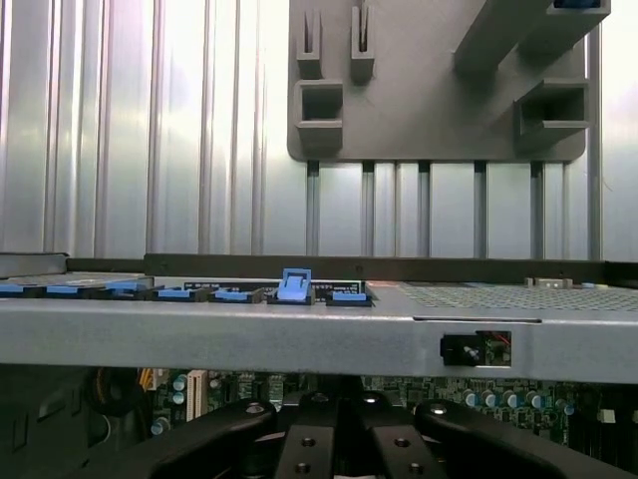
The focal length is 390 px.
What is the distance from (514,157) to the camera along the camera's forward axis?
27.4 centimetres

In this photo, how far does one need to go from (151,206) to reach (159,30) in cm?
13.3

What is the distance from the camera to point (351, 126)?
0.914 feet

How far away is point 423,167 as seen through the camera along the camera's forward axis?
282 mm

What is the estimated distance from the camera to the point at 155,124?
29.0 centimetres

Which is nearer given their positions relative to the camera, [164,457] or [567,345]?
[164,457]

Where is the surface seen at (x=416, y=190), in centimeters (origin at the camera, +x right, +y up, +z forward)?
(7.0, 3.9, 28.1)

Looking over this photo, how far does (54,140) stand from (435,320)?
31.2cm

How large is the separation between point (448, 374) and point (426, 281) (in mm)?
158

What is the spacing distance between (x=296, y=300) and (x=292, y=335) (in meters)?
0.024

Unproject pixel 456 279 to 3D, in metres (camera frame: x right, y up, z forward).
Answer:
(0.093, -0.024, 0.264)

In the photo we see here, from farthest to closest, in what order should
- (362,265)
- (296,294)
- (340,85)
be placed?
1. (362,265)
2. (340,85)
3. (296,294)

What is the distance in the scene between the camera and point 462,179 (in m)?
0.280

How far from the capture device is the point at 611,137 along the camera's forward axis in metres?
0.275

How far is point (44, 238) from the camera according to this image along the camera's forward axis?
0.953 ft

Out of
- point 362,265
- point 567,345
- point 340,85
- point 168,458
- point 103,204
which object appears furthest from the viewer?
point 103,204

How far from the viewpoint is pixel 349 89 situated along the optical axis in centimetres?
27.9

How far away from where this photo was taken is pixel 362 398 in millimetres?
113

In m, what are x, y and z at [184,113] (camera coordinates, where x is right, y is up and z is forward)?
(-0.099, 0.097, 0.289)

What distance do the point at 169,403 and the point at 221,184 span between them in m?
0.156

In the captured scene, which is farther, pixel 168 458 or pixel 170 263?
pixel 170 263

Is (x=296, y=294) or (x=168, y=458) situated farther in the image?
(x=296, y=294)

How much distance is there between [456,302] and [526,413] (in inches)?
6.04
